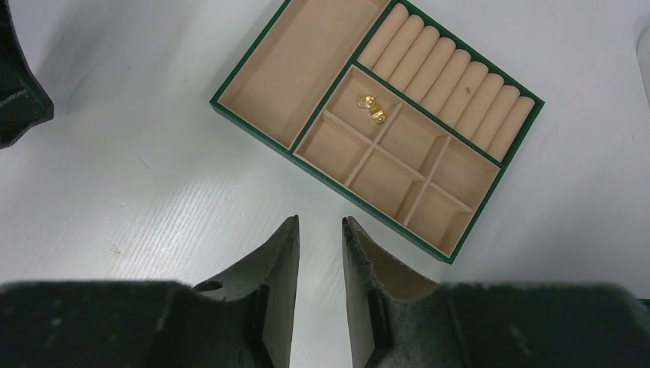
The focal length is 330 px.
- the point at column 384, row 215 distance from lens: 24.6 cm
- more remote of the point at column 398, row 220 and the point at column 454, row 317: the point at column 398, row 220
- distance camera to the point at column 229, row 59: 26.0 cm
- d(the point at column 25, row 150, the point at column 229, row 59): 16.1 cm
